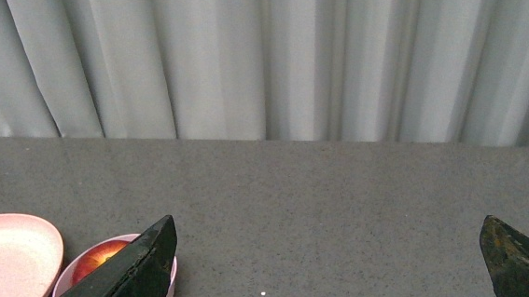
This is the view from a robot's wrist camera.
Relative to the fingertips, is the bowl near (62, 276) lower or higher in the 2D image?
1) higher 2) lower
2
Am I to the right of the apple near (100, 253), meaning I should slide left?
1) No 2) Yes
2
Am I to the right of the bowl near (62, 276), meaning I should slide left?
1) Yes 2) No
1
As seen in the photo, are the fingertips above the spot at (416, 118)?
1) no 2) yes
1
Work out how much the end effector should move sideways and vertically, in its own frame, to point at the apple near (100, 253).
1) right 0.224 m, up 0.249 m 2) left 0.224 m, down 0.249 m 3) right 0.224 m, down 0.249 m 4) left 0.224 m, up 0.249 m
2
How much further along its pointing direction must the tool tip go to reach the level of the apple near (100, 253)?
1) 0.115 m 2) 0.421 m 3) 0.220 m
3
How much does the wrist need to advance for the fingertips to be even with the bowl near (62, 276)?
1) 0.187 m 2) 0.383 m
1
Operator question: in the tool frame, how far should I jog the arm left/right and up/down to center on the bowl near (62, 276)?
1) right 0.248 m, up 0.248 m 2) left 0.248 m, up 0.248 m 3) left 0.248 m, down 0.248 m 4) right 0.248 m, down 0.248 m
3
